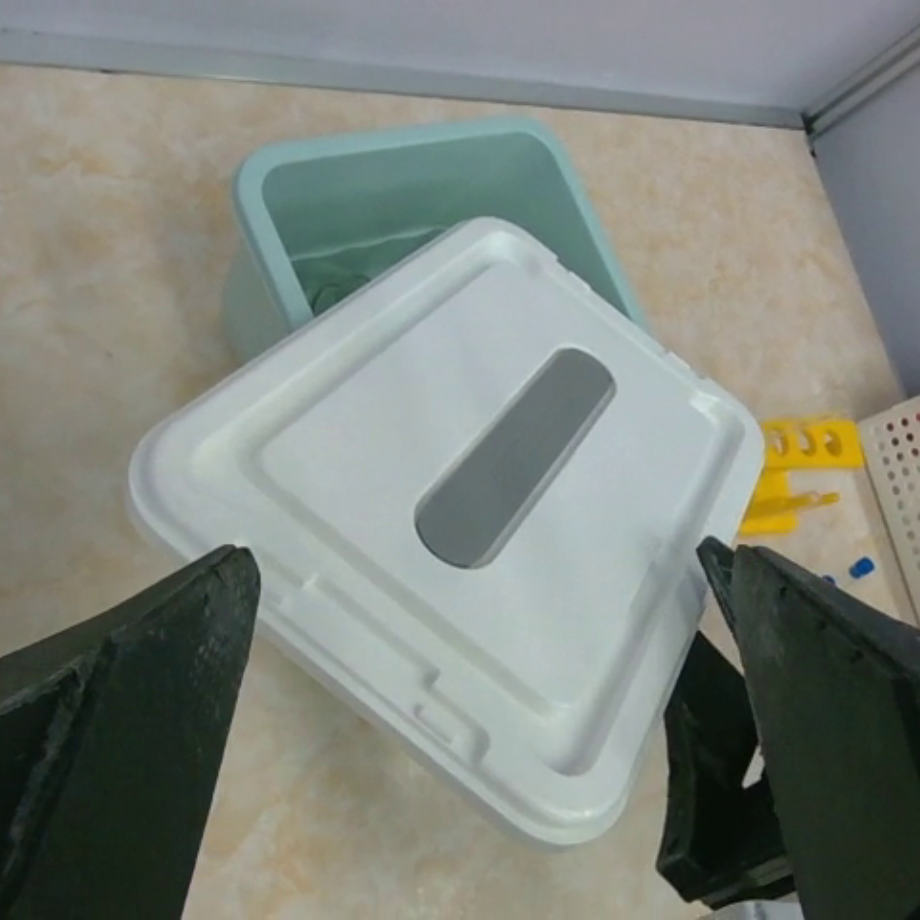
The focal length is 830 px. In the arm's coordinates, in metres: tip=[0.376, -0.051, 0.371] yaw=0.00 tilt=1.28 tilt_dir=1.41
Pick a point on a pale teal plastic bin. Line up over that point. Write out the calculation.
Pale teal plastic bin: pixel (344, 196)
Going straight down, the gripper lands at: (289, 658)
Error right in the picture ≈ 0.034 m
Error up in the picture ≈ 0.266 m
Picture right, in the arm's axes = (cos(yaw), sin(yaw)) = (cos(0.00), sin(0.00)) = (1.000, 0.000)
Picture up, in the arm's axes = (-sin(yaw), cos(yaw)) = (0.000, 1.000)
Move = error right * picture right + error up * picture up = 0.034 * (1.000, 0.000) + 0.266 * (0.000, 1.000) = (0.034, 0.266) m
New position = tip + move = (0.376, -0.051) + (0.034, 0.266) = (0.410, 0.215) m
Length of the move = sqrt(0.034^2 + 0.266^2) = 0.268 m
Lined up before moving (within 0.02 m)? 0.268 >= 0.02, so no
